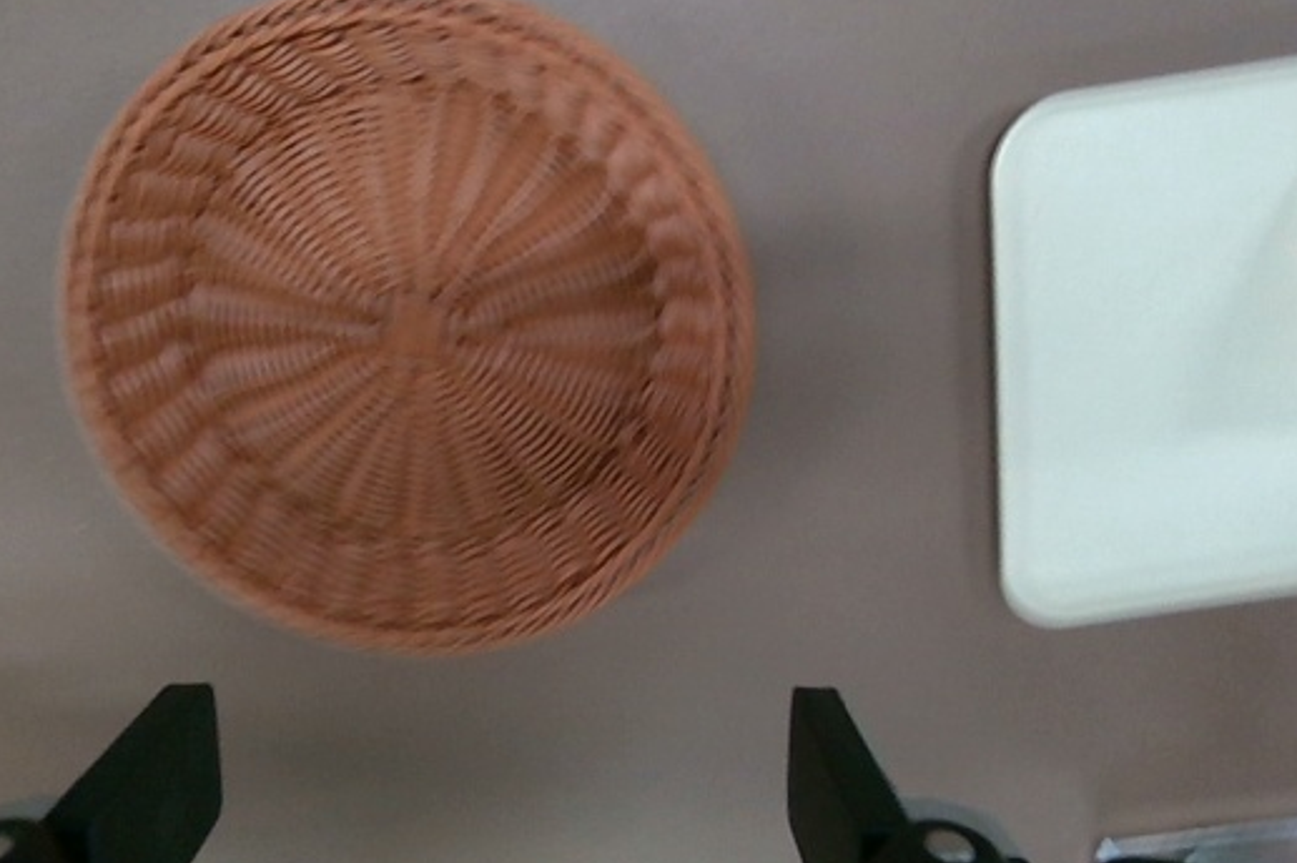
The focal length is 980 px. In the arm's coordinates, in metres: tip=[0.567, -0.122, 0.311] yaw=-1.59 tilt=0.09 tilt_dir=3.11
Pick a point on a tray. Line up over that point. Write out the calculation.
Tray: pixel (1180, 354)
Spot straight below the gripper: (554, 337)
Error right in the picture ≈ 0.305 m
Error up in the picture ≈ -0.014 m
Picture right, in the arm's axes = (cos(yaw), sin(yaw)) = (cos(-1.59), sin(-1.59)) = (-0.019, -1.000)
Picture up, in the arm's axes = (-sin(yaw), cos(yaw)) = (1.000, -0.019)
Move = error right × picture right + error up × picture up = 0.305 × (-0.019, -1.000) + (-0.014) × (1.000, -0.019) = (-0.020, -0.305) m
Target = tip + move = (0.567, -0.122) + (-0.020, -0.305) = (0.547, -0.427) m
Length of the move = √((-0.020)² + (-0.305)²) = 0.306 m
Lined up before moving (within 0.02 m)? 0.306 ≥ 0.02, so no
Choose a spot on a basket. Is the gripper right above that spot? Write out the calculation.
Basket: pixel (402, 314)
Spot straight below the gripper: (554, 337)
Error right in the picture ≈ -0.070 m
Error up in the picture ≈ 0.011 m
Picture right, in the arm's axes = (cos(yaw), sin(yaw)) = (cos(-1.59), sin(-1.59)) = (-0.019, -1.000)
Picture up, in the arm's axes = (-sin(yaw), cos(yaw)) = (1.000, -0.019)
Move = error right × picture right + error up × picture up = -0.070 × (-0.019, -1.000) + 0.011 × (1.000, -0.019) = (0.012, 0.070) m
Target = tip + move = (0.567, -0.122) + (0.012, 0.070) = (0.579, -0.052) m
Length of the move = √(0.012² + 0.070²) = 0.071 m
Lined up (within 0.02 m)? 0.071 ≥ 0.02, so no
